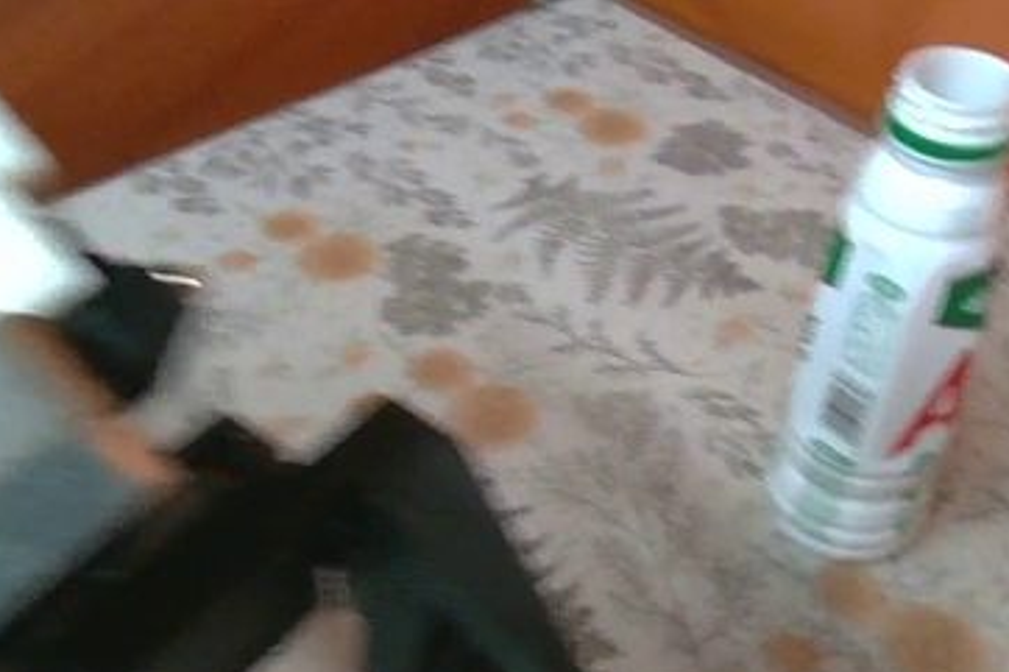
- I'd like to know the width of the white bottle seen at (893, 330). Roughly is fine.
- 52mm
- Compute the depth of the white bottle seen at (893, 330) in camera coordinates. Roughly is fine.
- 349mm
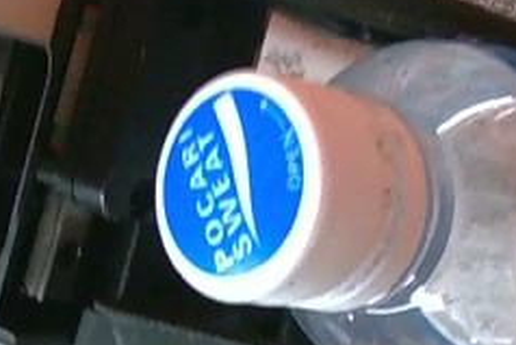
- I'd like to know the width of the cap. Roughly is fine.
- 36mm
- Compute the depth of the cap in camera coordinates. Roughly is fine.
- 100mm
